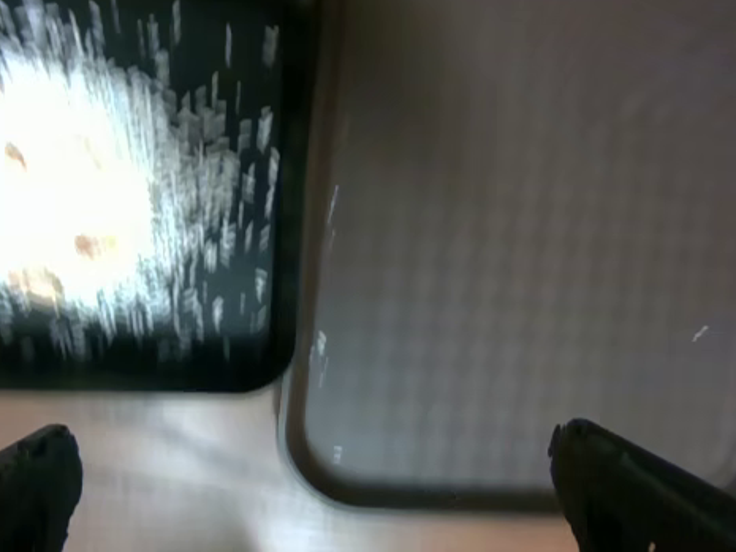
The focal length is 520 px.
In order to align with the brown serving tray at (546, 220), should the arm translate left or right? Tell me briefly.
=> Right!
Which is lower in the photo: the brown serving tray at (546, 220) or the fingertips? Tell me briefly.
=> In the photo, the fingertips appear lower than the brown serving tray at (546, 220).
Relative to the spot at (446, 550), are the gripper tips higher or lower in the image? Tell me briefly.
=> In the image, the gripper tips appear higher than the spot at (446, 550).
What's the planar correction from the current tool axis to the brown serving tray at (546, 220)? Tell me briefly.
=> Move the gripper 12.5 centimetres right and 2.6 centimetres down.
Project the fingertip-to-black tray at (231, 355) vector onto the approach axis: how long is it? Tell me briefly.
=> Approx. 14.1 centimetres.
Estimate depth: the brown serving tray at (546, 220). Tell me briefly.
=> 27.4 centimetres from the camera.
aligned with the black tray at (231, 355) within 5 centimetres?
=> no
